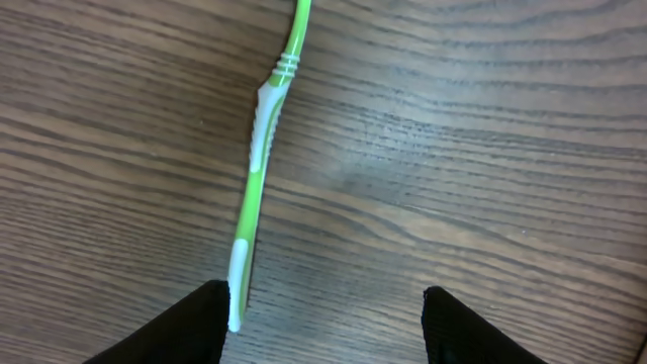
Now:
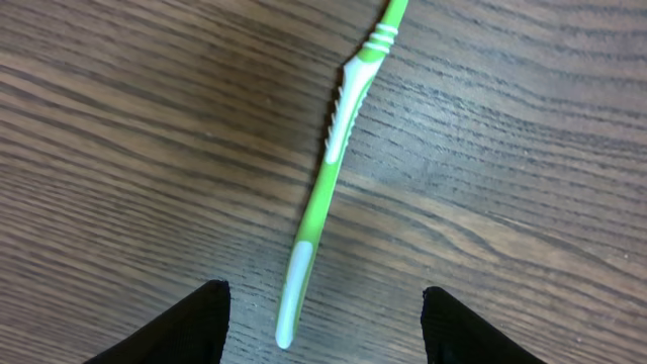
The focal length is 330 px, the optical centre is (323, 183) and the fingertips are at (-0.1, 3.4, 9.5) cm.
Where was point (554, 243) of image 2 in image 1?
[460, 225]
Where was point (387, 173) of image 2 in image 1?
[309, 176]
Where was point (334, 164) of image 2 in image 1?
[257, 172]
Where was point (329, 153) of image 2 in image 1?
[252, 163]
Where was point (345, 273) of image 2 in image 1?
[283, 264]
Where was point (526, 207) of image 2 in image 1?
[432, 196]
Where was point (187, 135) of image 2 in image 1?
[135, 157]
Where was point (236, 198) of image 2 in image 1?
[183, 207]
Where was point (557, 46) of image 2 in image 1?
[441, 58]
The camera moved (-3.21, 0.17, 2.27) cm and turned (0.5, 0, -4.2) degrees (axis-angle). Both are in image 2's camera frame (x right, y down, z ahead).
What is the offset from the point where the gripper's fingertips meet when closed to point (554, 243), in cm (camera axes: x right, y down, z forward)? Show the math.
In image 1: (460, 225)
Lens distortion: small
Corrected for the turn = (460, 225) rotated by (-0.5, 0, 4.2) degrees = (457, 238)
Shift in x = 457 - 554 = -97 px
Pixels from centre = 457 - 323 = 134 px
Depth = (focal length × move right - pixels from centre × move ahead) / shift = (330 × (-3.21) - 134 × 2.27) / (-97) = (-1059.3 - 304.18) / (-97) = -1363.48 / (-97) = 14.1 cm
Right of the camera = (x - centre x) × depth / focal length = (554 - 323) × 14.1 / 330 = 9.9 cm
Down from the camera = (y - centre y) × depth / focal length = (243 - 183) × 14.1 / 330 = 2.6 cm
Offset = (right, down, depth) - fingertips = (9.9, 2.6, 14.1) - (-0.1, 3.4, 9.5) = (10.0, -0.8, 4.6) cm
Between the fingers? no
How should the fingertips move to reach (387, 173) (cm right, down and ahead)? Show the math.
In image 1: (309, 176)
Lens distortion: small
Corrected for the turn = (309, 176) rotated by (-0.5, 0, 4.2) degrees = (309, 178)
Shift in x = 309 - 387 = -78 px
Pixels from centre = 309 - 323 = -14 px
Depth = (focal length × move right - pixels from centre × move ahead) / shift = (330 × (-3.21) - (-14) × 2.27) / (-78) = (-1059.3 - (-31.78)) / (-78) = -1027.52 / (-78) = 13.2 cm
Right of the camera = (x - centre x) × depth / focal length = (387 - 323) × 13.2 / 330 = 2.6 cm
Down from the camera = (y - centre y) × depth / focal length = (173 - 183) × 13.2 / 330 = -0.4 cm
Offset = (right, down, depth) - fingertips = (2.6, -0.4, 13.2) - (-0.1, 3.4, 9.5) = (2.7, -3.8, 3.7) cm
Between the fingers? no
